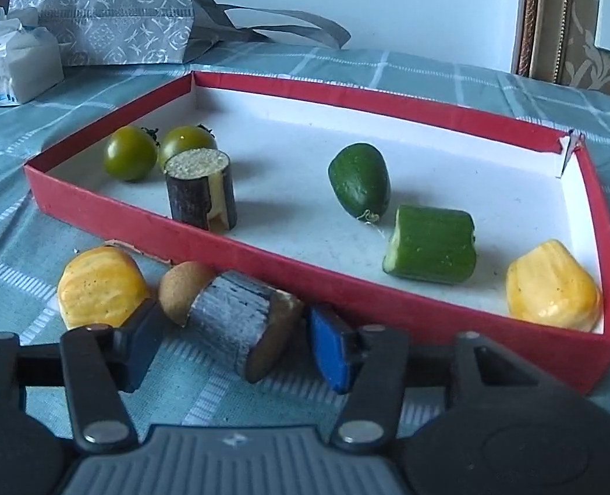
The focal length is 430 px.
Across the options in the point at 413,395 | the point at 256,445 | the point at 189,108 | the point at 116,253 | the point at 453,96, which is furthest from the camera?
the point at 453,96

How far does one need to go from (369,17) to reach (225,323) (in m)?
0.647

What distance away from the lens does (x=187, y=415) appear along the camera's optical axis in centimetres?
14.4

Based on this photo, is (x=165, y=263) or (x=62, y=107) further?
(x=62, y=107)

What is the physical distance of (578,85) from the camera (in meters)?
0.529

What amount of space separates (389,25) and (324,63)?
0.827 feet

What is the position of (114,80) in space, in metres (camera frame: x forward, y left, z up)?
(0.428, 0.210, 0.187)

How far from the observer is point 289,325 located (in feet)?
0.495

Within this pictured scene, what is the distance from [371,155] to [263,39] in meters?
0.402

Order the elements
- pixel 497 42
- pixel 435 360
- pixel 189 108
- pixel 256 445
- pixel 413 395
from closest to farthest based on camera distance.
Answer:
pixel 256 445 < pixel 435 360 < pixel 413 395 < pixel 189 108 < pixel 497 42

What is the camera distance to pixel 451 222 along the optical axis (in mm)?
182

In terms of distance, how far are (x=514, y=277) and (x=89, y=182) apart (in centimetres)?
24.7

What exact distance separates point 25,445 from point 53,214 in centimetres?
21.3

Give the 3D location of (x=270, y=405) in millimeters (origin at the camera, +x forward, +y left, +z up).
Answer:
(151, 11, -57)

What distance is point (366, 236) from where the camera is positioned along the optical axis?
22.4 cm

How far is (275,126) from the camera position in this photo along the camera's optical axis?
12.62 inches

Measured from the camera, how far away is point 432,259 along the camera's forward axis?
181mm

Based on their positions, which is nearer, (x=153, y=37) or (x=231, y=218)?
(x=231, y=218)

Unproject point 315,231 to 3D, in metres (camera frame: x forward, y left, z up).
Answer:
(0.226, -0.005, 0.008)

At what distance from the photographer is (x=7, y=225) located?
21.8 cm

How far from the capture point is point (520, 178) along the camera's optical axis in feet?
0.887

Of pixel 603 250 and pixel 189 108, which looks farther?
pixel 189 108

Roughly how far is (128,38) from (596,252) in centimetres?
50.0
